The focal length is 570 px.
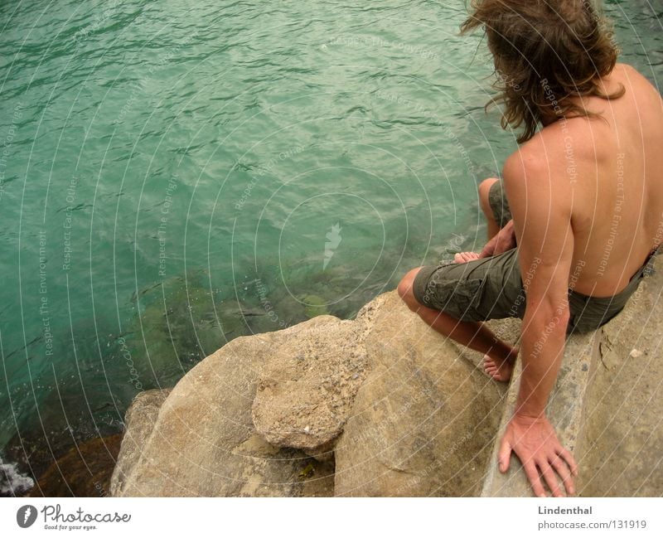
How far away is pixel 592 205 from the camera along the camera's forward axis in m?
2.17

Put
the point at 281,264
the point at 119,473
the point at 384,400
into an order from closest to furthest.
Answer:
1. the point at 384,400
2. the point at 119,473
3. the point at 281,264

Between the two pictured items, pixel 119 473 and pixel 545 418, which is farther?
pixel 119 473

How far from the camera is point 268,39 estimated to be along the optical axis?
848 centimetres

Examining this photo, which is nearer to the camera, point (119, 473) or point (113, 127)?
point (119, 473)

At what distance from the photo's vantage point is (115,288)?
6.12m

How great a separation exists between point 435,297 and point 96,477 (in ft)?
9.95

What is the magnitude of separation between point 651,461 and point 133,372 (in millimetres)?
4365

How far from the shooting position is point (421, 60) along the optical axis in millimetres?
7711

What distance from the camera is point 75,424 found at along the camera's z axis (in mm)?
4941

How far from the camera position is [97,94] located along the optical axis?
8312 mm

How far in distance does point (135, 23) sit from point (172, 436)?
7.70m

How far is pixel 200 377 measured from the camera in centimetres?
421

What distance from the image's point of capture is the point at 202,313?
5.70 meters

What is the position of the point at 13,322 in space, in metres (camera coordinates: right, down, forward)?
(-3.34, 0.56, 5.99)

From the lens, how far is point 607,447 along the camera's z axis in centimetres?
269

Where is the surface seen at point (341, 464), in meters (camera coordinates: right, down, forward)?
(0.06, 1.14, 3.32)

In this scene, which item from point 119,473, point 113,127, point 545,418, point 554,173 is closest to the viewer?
point 554,173

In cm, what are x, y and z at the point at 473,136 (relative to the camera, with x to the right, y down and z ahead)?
(172, -161, 691)

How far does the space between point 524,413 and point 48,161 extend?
7.13 m

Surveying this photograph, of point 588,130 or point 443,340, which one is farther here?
point 443,340

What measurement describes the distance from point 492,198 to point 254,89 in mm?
5064

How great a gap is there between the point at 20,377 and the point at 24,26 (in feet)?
24.9
